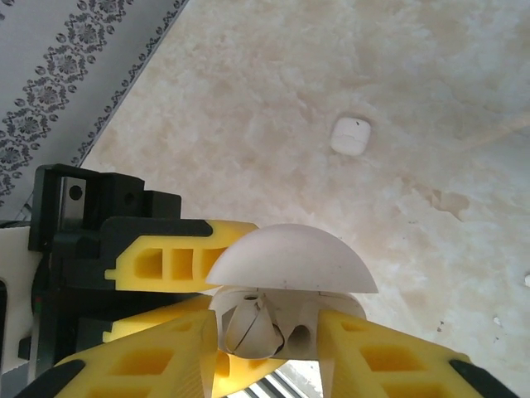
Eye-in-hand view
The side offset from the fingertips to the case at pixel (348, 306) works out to 2 cm to the right.
